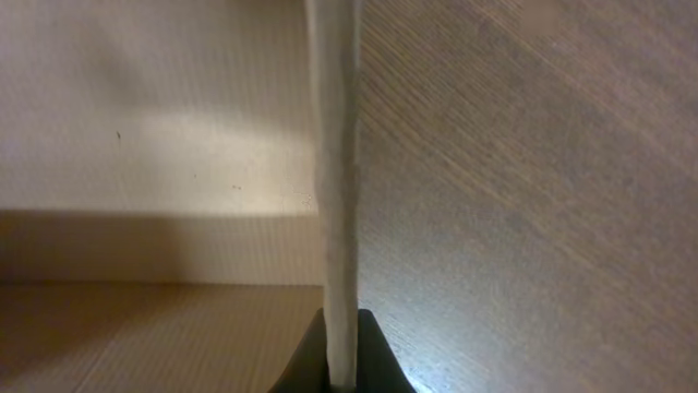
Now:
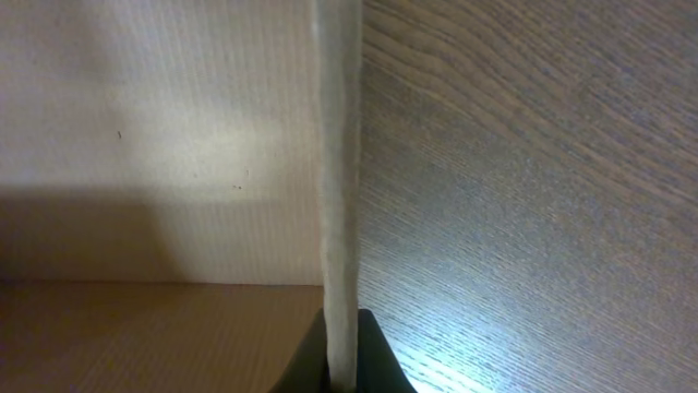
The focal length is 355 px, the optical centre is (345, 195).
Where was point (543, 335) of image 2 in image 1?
[411, 302]
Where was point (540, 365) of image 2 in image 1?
[408, 328]
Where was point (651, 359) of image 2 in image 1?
[493, 330]
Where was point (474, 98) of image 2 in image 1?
[367, 110]
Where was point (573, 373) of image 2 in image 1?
[434, 338]
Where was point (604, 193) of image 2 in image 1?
[458, 192]
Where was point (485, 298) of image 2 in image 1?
[368, 266]
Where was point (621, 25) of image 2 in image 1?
[469, 74]
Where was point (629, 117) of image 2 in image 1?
[476, 138]
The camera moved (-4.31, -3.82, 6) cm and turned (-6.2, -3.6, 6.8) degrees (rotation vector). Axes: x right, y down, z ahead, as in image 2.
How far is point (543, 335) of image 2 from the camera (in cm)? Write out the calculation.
In image 1: (411, 302)
Lens distortion: small
With the camera's turn undone = (411, 302) rotated by (6.2, 3.6, -6.8) degrees = (442, 253)
Shift in x = 442 - 543 = -101 px
Pixels from centre = 442 - 345 = 97 px
Depth = (focal length * move right - pixels from centre * move ahead) / shift = (355 * (-4.31) - 97 * 6) / (-101) = (-1530.05 - 582) / (-101) = -2112.05 / (-101) = 20.9 cm
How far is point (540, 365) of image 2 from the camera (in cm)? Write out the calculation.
In image 1: (408, 328)
Lens distortion: small
With the camera's turn undone = (408, 328) rotated by (6.2, 3.6, -6.8) degrees = (442, 278)
Shift in x = 442 - 540 = -98 px
Pixels from centre = 442 - 345 = 97 px
Depth = (focal length * move right - pixels from centre * move ahead) / shift = (355 * (-4.31) - 97 * 6) / (-98) = (-1530.05 - 582) / (-98) = -2112.05 / (-98) = 21.6 cm
